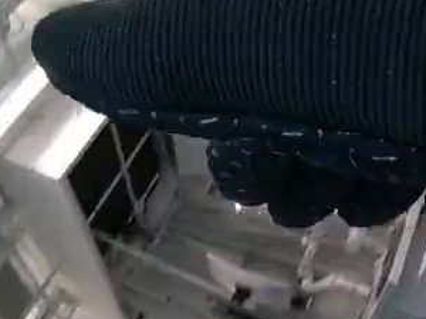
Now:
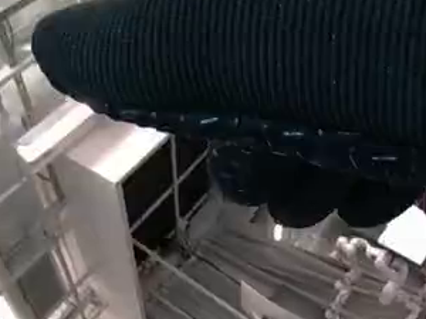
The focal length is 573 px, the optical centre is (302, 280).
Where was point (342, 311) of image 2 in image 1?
[314, 265]
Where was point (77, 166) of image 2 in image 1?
[18, 167]
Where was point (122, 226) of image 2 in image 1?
[78, 219]
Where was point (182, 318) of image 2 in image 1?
[157, 300]
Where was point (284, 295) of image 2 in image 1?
[253, 260]
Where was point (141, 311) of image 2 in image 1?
[115, 300]
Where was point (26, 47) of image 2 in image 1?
out of view
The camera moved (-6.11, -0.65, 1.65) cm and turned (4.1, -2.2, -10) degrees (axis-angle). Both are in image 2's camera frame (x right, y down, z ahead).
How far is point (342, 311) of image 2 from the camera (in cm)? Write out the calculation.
Same point in image 1: (314, 265)
Lens distortion: small
Without the rotation = (314, 265) rotated by (-4.1, 2.2, 10) degrees = (335, 310)
Shift in x = 335 - 342 = -7 px, too small to triangulate
Depth: about 431.0 cm
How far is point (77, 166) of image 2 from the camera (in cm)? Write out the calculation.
Same point in image 1: (18, 167)
Lens distortion: small
Without the rotation = (18, 167) rotated by (-4.1, 2.2, 10) degrees = (68, 166)
Shift in x = 68 - 77 = -9 px, too small to triangulate
Depth: about 286.8 cm
